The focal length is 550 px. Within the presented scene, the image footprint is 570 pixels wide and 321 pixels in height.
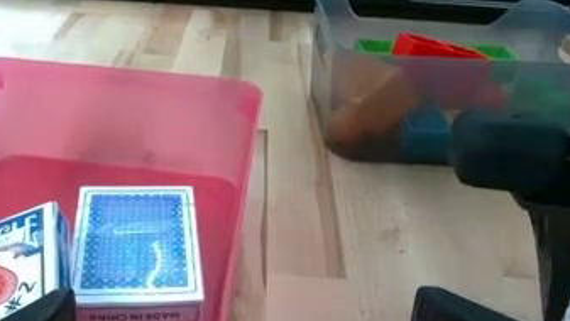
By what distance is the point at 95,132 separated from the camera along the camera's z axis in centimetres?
35.0

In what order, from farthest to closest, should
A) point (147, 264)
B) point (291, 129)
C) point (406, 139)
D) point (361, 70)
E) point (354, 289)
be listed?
point (291, 129) → point (406, 139) → point (361, 70) → point (354, 289) → point (147, 264)

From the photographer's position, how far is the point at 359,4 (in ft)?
2.176

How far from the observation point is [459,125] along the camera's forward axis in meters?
0.270

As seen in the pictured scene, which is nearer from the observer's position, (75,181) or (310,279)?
(310,279)

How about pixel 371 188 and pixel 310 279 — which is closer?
pixel 310 279

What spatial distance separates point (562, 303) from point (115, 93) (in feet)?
0.882

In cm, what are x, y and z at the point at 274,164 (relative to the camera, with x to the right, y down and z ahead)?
(-0.9, 0.3, 38.7)

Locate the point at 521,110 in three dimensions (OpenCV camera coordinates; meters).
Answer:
(0.153, -0.031, 0.391)

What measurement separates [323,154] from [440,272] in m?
0.126

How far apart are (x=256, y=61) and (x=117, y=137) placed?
21.4 centimetres

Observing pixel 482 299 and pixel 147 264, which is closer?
pixel 147 264

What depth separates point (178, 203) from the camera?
0.301 m

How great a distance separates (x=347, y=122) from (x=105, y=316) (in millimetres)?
218

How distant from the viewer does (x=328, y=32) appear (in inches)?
14.91

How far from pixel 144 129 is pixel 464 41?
0.950 feet

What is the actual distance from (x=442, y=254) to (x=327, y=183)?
88 mm

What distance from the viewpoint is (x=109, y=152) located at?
356mm

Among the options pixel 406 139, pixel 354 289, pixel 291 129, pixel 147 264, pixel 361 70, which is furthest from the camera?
pixel 291 129

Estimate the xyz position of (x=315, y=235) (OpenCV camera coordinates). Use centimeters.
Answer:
(1.7, 4.5, 32.8)

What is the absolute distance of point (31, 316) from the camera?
0.083 meters

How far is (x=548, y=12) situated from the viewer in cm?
48.2

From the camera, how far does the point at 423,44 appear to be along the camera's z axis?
41.3 centimetres
